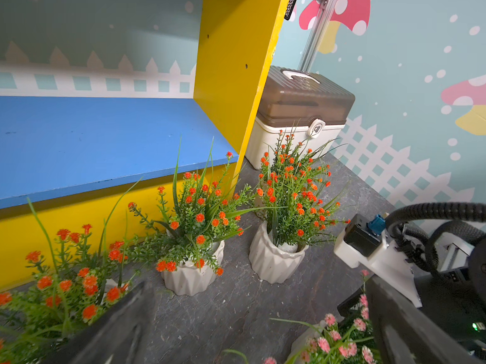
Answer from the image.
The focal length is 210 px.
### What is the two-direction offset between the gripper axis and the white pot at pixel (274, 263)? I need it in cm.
2.4 right, 18.0 down

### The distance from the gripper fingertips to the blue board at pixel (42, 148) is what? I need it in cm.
31.2

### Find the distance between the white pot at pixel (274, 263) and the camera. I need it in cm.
33.4

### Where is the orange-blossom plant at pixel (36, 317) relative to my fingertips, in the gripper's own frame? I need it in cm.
14.9 left, 5.5 down, 2.2 forward

